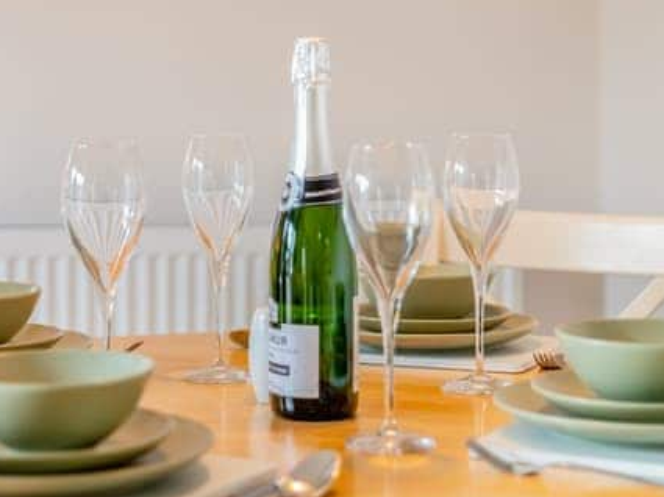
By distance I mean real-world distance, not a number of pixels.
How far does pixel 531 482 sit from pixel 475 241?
407 mm

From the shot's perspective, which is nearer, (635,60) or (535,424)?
(535,424)

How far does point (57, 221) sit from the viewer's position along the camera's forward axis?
2633 millimetres

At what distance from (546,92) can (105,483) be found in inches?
80.3

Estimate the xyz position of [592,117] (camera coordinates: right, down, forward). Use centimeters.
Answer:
(53, -27, 277)

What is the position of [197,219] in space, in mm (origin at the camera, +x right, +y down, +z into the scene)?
(-140, -30, 1391)

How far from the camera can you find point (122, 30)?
264 cm

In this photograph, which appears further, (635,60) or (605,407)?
(635,60)

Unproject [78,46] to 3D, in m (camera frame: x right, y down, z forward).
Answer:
(-0.50, -0.40, 2.63)

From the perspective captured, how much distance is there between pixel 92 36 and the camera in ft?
8.63

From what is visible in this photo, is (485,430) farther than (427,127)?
No

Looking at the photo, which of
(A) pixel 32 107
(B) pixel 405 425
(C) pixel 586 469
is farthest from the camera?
(A) pixel 32 107

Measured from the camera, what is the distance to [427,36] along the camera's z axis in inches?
107

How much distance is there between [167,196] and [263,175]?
19 cm

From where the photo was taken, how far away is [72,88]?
8.63 ft

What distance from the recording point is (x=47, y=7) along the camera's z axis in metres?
2.62

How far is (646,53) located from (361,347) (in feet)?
4.67

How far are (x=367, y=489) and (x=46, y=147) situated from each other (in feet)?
5.99

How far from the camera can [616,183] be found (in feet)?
9.00

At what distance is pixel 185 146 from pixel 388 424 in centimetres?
164

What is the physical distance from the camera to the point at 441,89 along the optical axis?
2726mm

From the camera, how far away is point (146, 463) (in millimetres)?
905

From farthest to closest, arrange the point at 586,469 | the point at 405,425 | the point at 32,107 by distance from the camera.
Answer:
the point at 32,107 → the point at 405,425 → the point at 586,469
